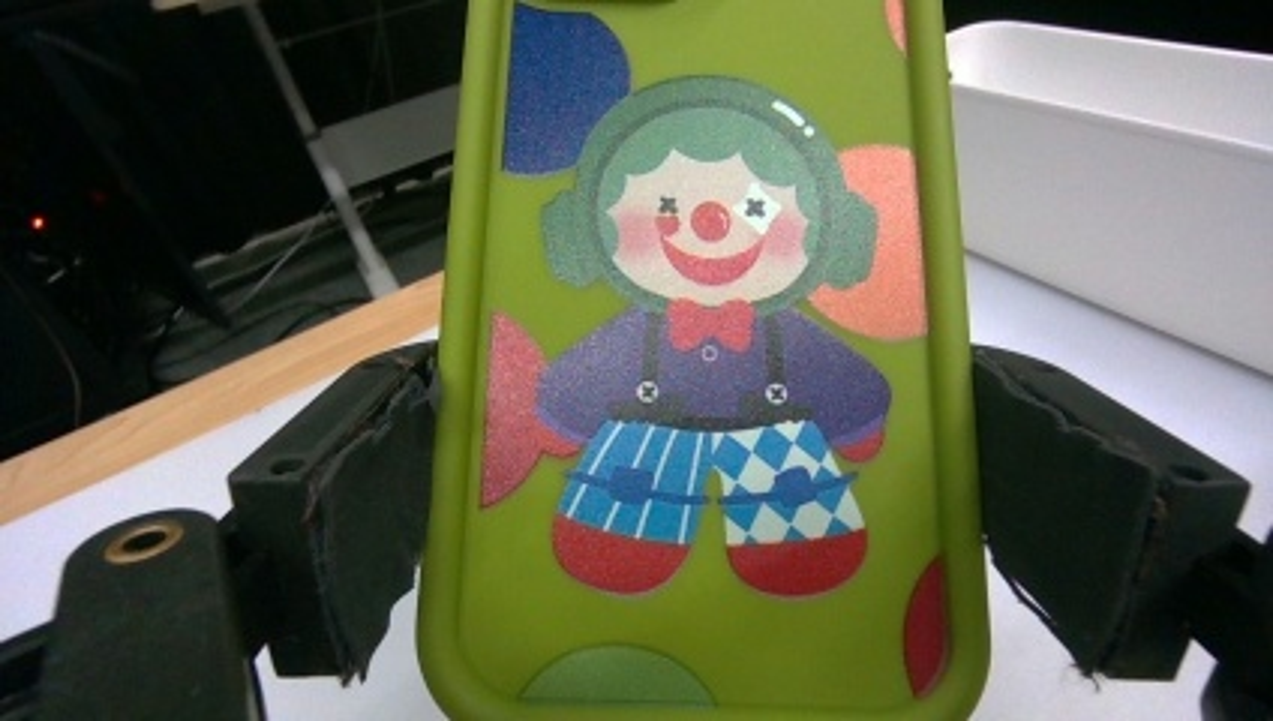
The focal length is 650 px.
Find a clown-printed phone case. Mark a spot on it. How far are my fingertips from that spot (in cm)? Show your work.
Where the fingertips would meet: pixel (692, 405), depth ≈ 11.4 cm
Clown-printed phone case: pixel (704, 548), depth ≈ 8.0 cm
Ahead = object depth − fingertip depth = 8.0 − 11.4 = -3.4 cm
Right of the fingertips ≈ -0.1 cm
Down from the fingertips ≈ 1.5 cm
Total distance = √(ahead² + right² + down²) = √((-3.4)² + (-0.1)² + 1.5²) = 3.7 cm
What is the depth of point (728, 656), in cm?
7.8
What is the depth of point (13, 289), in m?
1.087
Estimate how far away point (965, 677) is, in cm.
7.7
